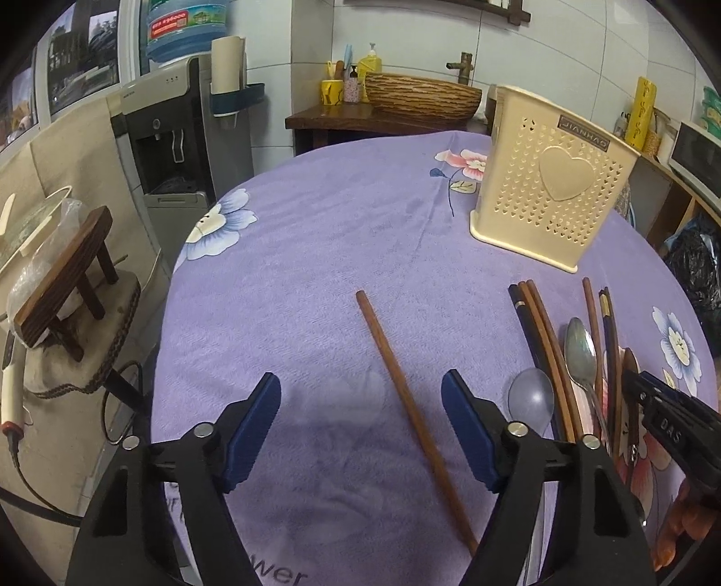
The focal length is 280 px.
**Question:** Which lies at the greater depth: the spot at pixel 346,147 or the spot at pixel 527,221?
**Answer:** spot at pixel 346,147

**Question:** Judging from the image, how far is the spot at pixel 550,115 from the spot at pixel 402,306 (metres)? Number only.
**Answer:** 0.198

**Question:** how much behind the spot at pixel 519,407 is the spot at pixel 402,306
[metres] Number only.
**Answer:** 0.055

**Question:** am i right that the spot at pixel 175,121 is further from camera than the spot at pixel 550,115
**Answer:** Yes

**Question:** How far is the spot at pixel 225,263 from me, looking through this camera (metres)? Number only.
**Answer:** 0.213

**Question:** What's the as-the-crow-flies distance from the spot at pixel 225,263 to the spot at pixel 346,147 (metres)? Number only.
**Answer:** 0.309

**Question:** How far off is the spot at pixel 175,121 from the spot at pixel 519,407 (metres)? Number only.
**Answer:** 0.876

